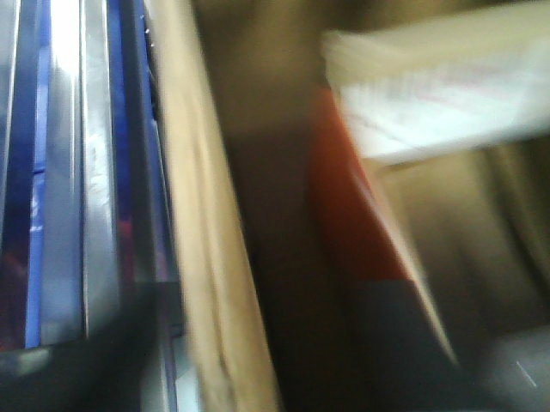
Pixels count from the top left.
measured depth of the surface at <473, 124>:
20.2 cm.
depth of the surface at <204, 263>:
8.0 cm.
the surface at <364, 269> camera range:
15.1 cm.
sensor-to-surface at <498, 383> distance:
18.2 cm.
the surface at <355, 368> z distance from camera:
19.8 cm.
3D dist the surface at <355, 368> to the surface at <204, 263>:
14.8 cm.
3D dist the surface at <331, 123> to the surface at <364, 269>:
5.3 cm.
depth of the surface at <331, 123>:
14.7 cm.
